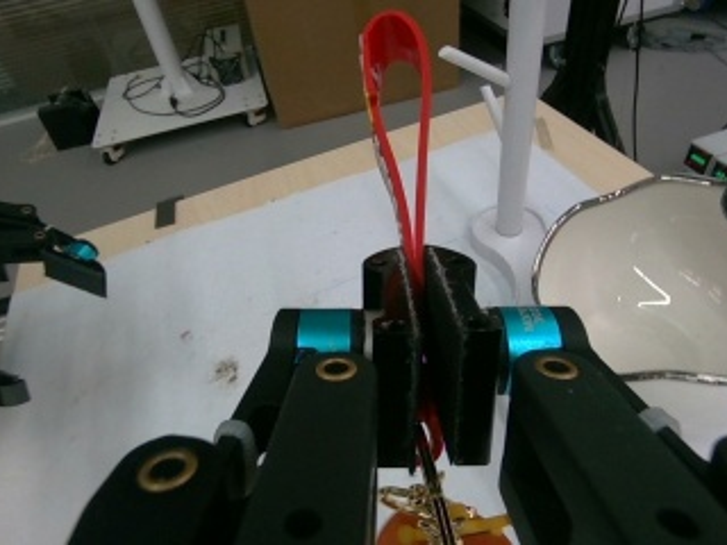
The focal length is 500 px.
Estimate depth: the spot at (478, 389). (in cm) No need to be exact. 8 cm
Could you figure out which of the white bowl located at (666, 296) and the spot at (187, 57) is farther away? The spot at (187, 57)
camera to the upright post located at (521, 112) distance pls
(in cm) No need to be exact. 31 cm
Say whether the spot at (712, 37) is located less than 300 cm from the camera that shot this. Yep
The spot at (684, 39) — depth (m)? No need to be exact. 1.98 m
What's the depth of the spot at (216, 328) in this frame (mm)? 377 mm
